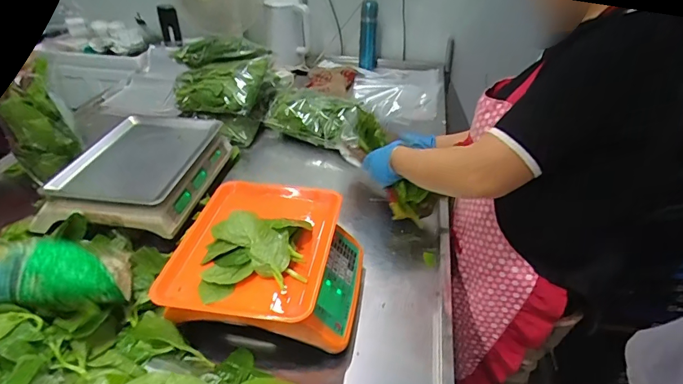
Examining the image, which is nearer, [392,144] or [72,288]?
[72,288]

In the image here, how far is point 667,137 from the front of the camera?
2.659 ft

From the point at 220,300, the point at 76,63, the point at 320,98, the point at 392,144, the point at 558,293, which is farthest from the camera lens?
the point at 76,63

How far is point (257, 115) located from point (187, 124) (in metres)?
0.20

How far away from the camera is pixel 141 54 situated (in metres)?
1.39

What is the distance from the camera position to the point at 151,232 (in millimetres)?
783

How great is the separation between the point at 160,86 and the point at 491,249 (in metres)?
1.11

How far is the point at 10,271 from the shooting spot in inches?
23.66

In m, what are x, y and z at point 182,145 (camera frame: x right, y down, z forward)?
(-0.347, -0.102, 0.938)

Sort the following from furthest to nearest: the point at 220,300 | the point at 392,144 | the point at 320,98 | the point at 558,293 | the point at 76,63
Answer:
1. the point at 76,63
2. the point at 320,98
3. the point at 392,144
4. the point at 558,293
5. the point at 220,300

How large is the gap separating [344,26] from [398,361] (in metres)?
1.02

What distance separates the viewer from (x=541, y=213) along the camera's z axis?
902mm

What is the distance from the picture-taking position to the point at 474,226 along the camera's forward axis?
787mm

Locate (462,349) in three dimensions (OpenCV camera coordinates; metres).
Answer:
(0.243, 0.317, 0.861)

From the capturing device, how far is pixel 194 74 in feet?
3.55

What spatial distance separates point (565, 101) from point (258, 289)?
0.57 m

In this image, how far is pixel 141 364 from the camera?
2.044 feet

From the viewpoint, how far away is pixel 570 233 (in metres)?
0.94

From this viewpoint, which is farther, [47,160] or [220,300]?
[47,160]

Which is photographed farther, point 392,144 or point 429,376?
point 392,144

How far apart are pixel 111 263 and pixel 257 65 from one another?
22.82 inches

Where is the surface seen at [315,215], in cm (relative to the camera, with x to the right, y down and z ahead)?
(-4.4, 3.9, 72.2)

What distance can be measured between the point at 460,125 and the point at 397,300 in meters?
0.92
